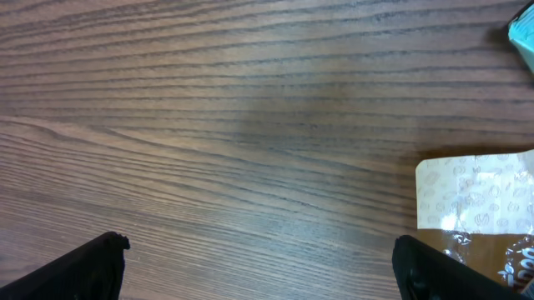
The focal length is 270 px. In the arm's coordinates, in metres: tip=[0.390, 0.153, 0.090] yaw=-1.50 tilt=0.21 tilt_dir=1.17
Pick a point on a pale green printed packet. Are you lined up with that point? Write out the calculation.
Pale green printed packet: pixel (521, 25)
Going straight down, the gripper lands at: (292, 154)
Error right in the picture ≈ 0.107 m
Error up in the picture ≈ 0.078 m
Picture right, in the arm's axes = (cos(yaw), sin(yaw)) = (cos(-1.50), sin(-1.50)) = (0.071, -0.997)
Picture up, in the arm's axes = (-sin(yaw), cos(yaw)) = (0.997, 0.071)
Move = error right * picture right + error up * picture up = 0.107 * (0.071, -0.997) + 0.078 * (0.997, 0.071) = (0.085, -0.101) m
New position = tip + move = (0.390, 0.153) + (0.085, -0.101) = (0.475, 0.052) m
Length of the move = sqrt(0.085^2 + (-0.101)^2) = 0.132 m
Lined up (within 0.02 m)? 0.132 >= 0.02, so no
